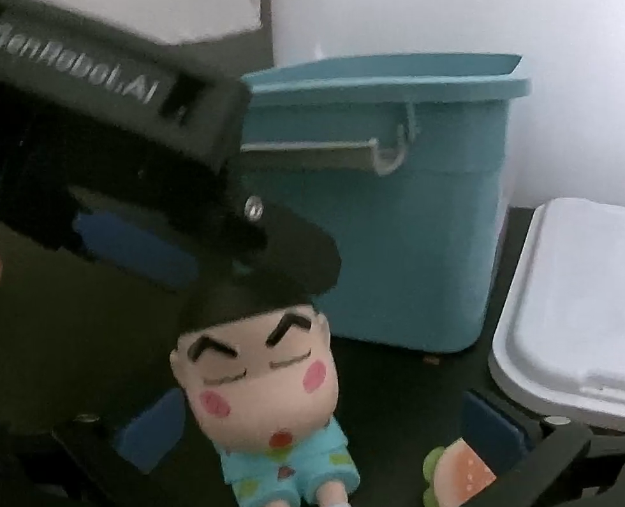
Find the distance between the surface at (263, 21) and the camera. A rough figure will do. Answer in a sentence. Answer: The surface at (263, 21) lies at roughly 518 millimeters from the camera.
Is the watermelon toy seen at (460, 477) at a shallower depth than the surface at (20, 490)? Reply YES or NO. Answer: NO
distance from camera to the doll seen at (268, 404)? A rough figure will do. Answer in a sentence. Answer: The doll seen at (268, 404) appears at a camera distance of 152 millimeters.
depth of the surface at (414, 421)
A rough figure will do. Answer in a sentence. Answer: The camera is separated from the surface at (414, 421) by 219 millimeters.
